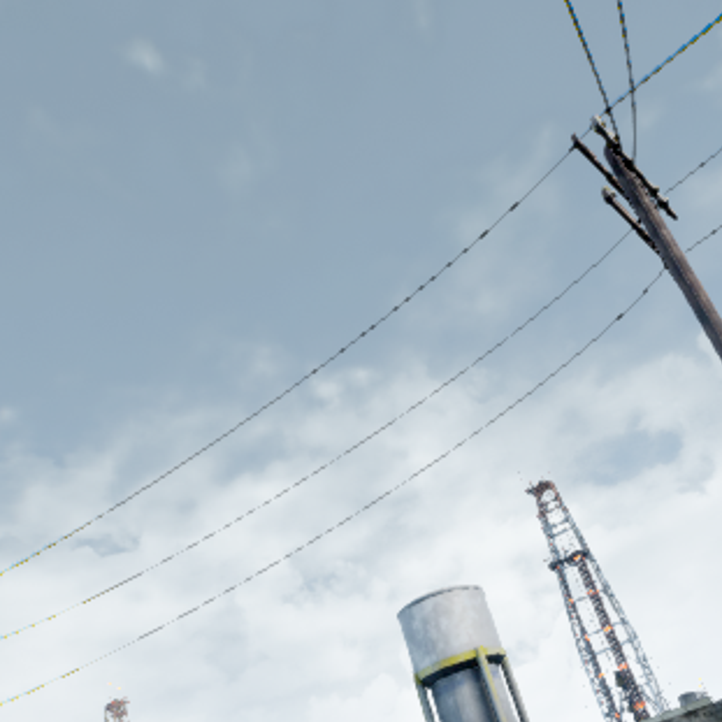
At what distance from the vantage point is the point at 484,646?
98.8 feet

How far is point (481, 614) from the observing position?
31.3 m

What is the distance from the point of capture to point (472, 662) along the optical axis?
97.7 feet

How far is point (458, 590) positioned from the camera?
3151cm

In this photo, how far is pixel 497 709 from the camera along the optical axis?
28274 millimetres

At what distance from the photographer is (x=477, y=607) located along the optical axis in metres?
31.4

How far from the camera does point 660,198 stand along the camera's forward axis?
9258 millimetres
